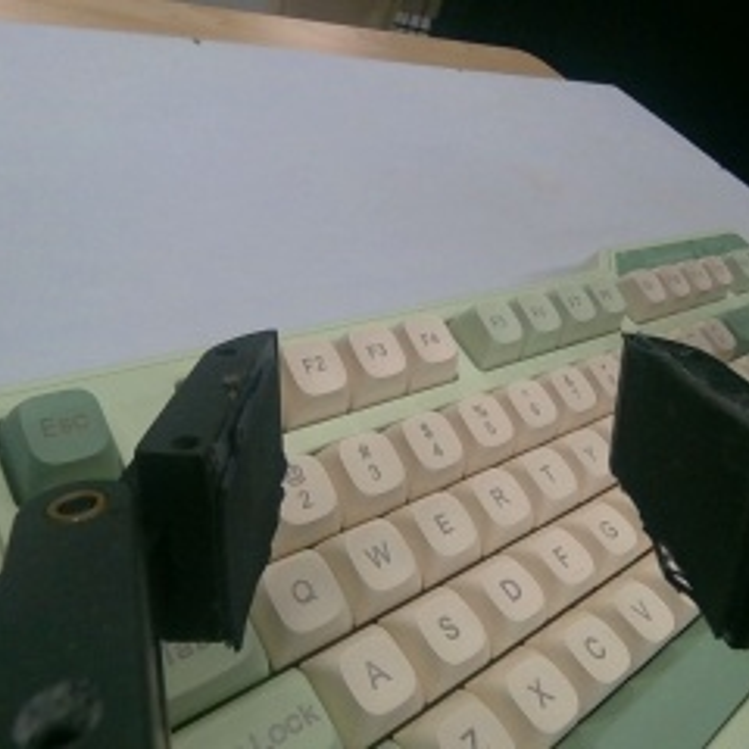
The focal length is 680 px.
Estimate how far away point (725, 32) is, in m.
0.958
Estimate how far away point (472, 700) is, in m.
0.125
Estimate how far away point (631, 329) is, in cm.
24.4
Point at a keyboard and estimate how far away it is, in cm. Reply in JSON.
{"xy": [475, 619], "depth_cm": 13.6}
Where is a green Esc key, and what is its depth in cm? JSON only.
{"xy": [57, 444], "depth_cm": 12.1}
